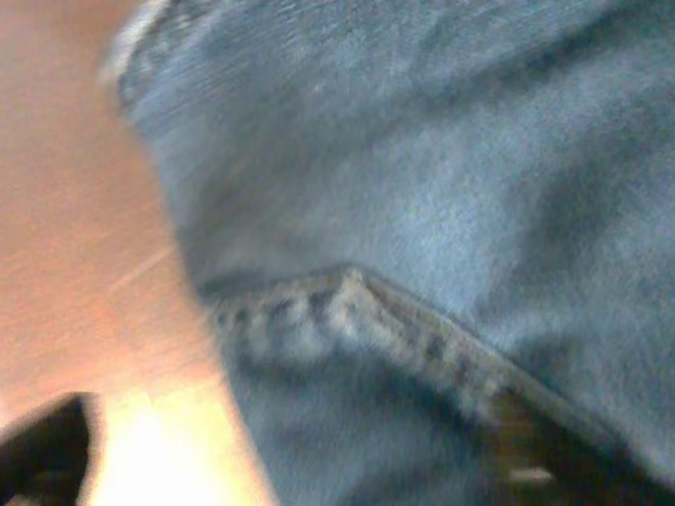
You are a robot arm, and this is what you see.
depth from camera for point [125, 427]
Point [125, 427] sits about 0.236 meters away.

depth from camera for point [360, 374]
Point [360, 374] sits about 0.220 meters away.

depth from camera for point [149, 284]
Point [149, 284] sits about 0.221 meters away.

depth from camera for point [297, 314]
Point [297, 314] sits about 0.218 meters away.

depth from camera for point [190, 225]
Point [190, 225] sits about 0.215 meters away.

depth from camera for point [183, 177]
Point [183, 177] sits about 0.211 meters away.

